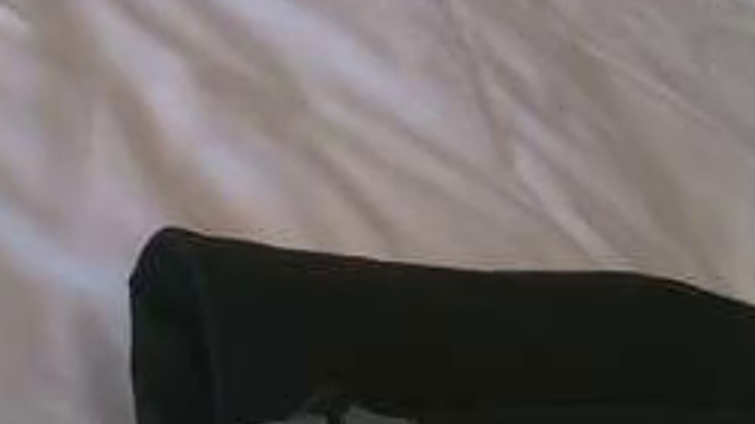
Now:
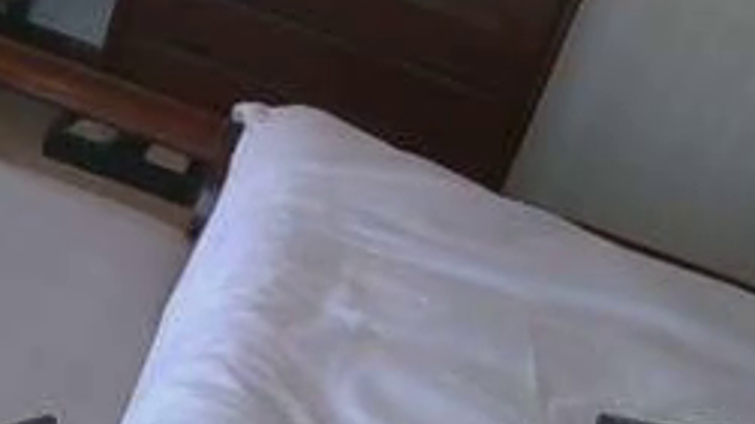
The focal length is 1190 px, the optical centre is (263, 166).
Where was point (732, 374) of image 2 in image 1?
out of view
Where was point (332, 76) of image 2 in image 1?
out of view
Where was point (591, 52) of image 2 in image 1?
out of view
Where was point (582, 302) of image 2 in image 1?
out of view
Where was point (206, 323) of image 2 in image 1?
out of view
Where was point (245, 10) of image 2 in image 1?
out of view
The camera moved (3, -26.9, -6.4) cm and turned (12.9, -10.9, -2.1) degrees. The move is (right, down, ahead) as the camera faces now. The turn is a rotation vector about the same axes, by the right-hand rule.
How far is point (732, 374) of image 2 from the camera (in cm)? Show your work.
Match in image 1: out of view, so can't triangulate
Estimated depth ≈ 130.7 cm
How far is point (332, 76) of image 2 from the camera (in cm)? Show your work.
Match in image 1: out of view, so can't triangulate
Estimated depth ≈ 317.5 cm
